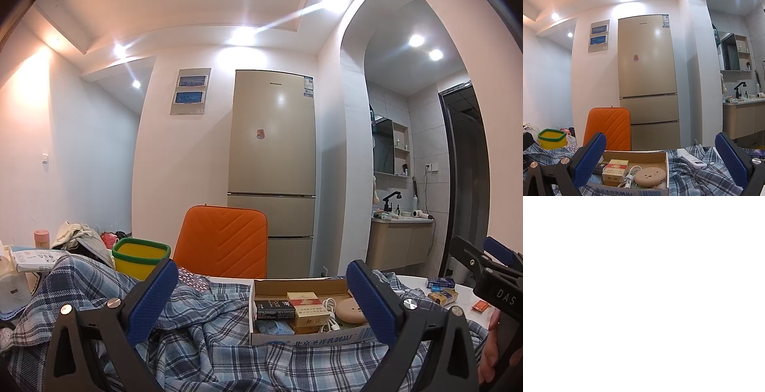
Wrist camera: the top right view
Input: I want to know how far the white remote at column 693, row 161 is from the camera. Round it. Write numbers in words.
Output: one foot
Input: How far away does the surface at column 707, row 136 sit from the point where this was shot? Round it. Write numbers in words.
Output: four feet
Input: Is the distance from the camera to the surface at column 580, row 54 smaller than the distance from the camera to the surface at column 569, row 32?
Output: yes
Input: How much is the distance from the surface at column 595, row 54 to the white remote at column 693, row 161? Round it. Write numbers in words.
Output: six feet
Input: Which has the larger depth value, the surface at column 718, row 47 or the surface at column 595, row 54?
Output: the surface at column 595, row 54
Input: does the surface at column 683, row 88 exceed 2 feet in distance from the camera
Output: yes
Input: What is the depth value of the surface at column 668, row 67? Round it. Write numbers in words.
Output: four feet
